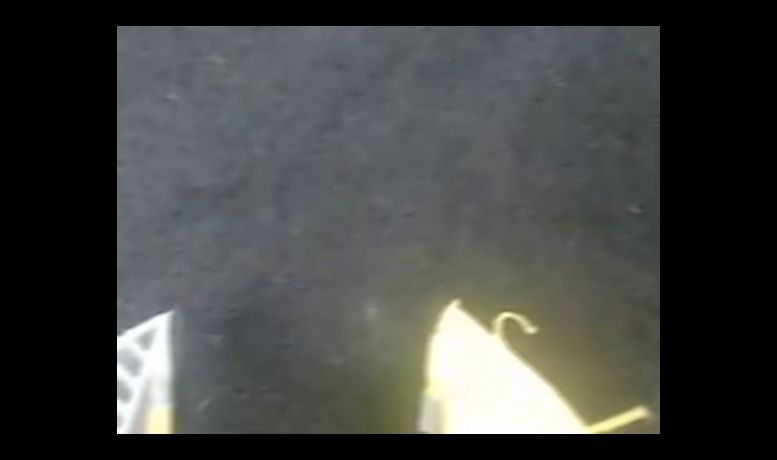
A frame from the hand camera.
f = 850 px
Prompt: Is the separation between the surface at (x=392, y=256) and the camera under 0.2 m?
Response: yes

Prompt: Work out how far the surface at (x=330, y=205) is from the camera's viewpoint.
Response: 0.136 m

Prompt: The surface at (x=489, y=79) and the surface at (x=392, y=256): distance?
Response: 0.032 m

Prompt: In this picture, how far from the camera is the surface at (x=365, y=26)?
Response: 0.133 m

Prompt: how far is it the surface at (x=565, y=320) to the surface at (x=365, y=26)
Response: 0.059 m

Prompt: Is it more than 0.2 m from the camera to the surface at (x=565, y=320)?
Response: no

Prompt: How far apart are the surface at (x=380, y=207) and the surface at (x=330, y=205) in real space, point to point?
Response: 0.008 m

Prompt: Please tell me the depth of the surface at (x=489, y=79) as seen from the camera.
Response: 0.139 m

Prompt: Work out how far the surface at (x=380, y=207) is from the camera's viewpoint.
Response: 0.138 m

